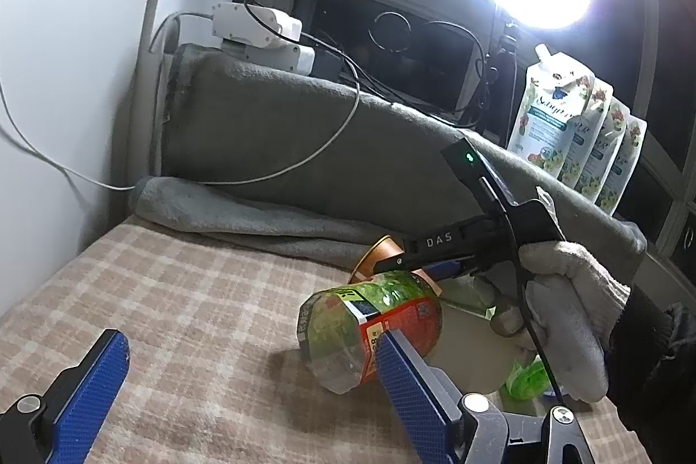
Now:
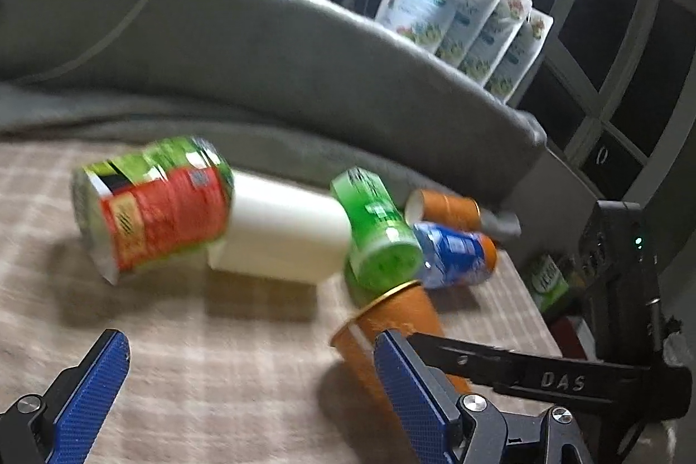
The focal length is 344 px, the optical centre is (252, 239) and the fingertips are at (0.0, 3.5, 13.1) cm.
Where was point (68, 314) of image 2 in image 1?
[296, 419]
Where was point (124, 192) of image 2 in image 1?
[376, 320]
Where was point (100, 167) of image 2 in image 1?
[348, 294]
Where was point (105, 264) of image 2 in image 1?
[322, 374]
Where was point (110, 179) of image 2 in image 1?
[359, 305]
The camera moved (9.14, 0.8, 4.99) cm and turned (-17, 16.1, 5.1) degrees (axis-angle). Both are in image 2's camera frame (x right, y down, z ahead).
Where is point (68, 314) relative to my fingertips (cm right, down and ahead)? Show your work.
Same point in image 1: (296, 419)
Lens distortion: too large to triangulate
Depth by eye ≈ 19.3 cm
Right of the camera ≈ -11.7 cm
Down from the camera ≈ 4.8 cm
From the fingertips = (right, down, depth) - fingertips = (-11.7, 4.8, 19.3) - (0.0, 3.5, 13.1) = (-11.7, 1.3, 6.2) cm
Between the fingers? no
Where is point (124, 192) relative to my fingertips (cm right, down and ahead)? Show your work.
Same point in image 1: (376, 320)
Lens distortion: too large to triangulate
Depth by eye ≈ 18.3 cm
Right of the camera ≈ -7.2 cm
Down from the camera ≈ -2.6 cm
From the fingertips = (right, down, depth) - fingertips = (-7.2, -2.6, 18.3) - (0.0, 3.5, 13.1) = (-7.2, -6.1, 5.2) cm
Between the fingers? no
